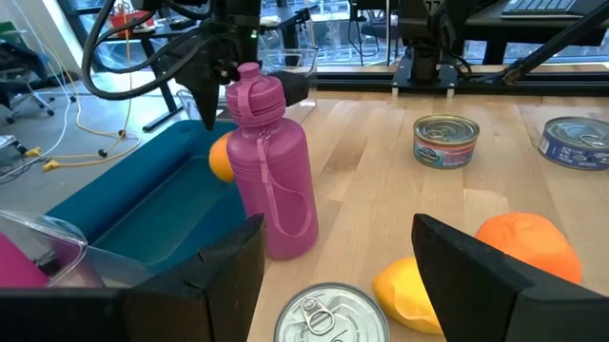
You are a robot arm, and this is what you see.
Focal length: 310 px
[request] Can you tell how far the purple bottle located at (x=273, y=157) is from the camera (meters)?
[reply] 0.255 meters
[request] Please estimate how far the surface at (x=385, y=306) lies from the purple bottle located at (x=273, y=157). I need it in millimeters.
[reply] 152 millimeters
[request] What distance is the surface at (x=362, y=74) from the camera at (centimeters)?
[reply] 71.3 centimeters
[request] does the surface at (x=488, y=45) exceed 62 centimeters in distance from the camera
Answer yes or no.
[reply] yes
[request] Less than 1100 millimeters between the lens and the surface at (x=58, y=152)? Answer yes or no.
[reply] no
